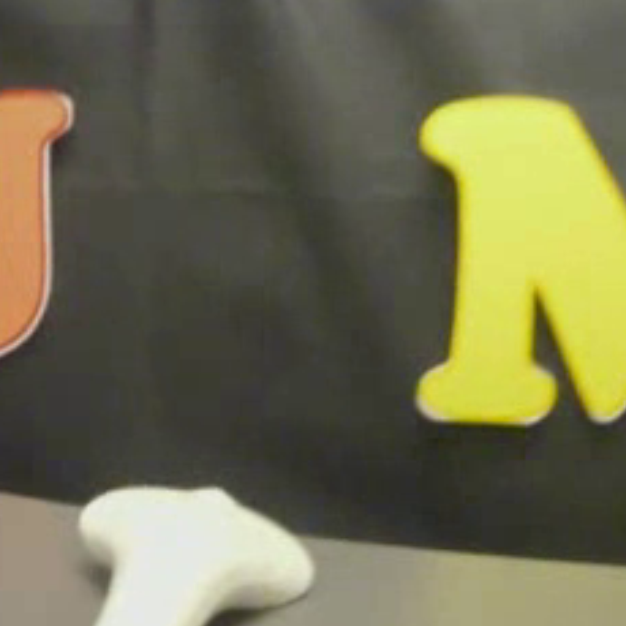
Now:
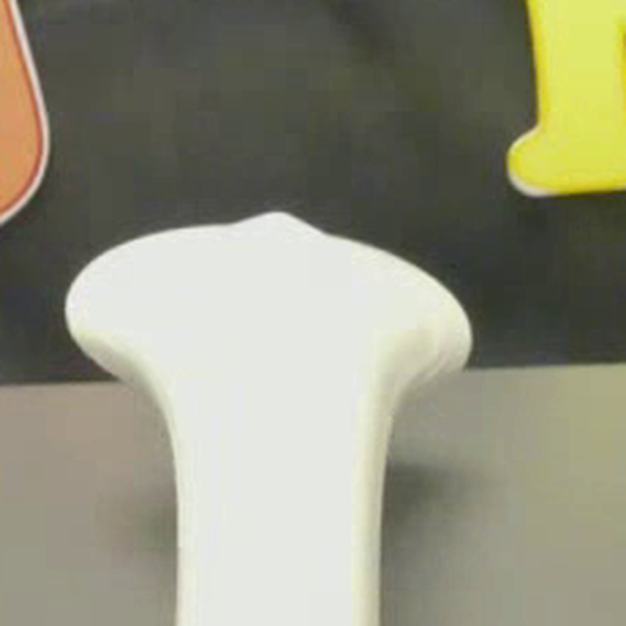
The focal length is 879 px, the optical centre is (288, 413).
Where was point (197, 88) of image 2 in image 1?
[176, 280]
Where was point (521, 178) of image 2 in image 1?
[426, 404]
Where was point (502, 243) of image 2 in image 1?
[401, 453]
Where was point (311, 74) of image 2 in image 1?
[270, 285]
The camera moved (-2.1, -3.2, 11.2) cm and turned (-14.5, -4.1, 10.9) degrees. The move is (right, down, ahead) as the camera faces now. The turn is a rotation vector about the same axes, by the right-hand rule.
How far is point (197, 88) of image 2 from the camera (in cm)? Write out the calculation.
Match in image 1: (176, 280)
Lens distortion: too large to triangulate
Depth by eye: about 59.9 cm
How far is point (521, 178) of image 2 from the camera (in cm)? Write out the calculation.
Match in image 1: (426, 404)
Lens distortion: too large to triangulate
Depth by eye: about 59.1 cm
